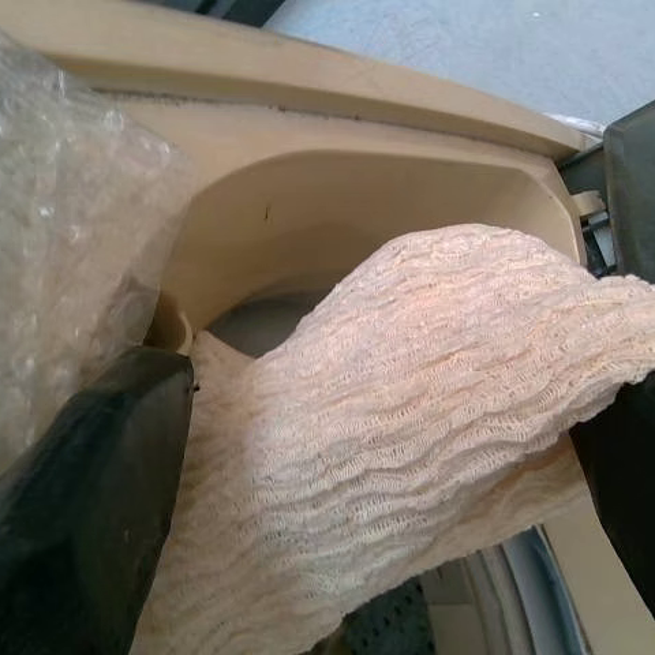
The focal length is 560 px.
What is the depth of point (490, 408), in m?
0.080
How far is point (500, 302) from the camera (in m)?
0.089
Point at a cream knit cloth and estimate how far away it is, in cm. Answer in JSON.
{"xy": [450, 410], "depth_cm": 8.2}
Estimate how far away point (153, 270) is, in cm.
10.3
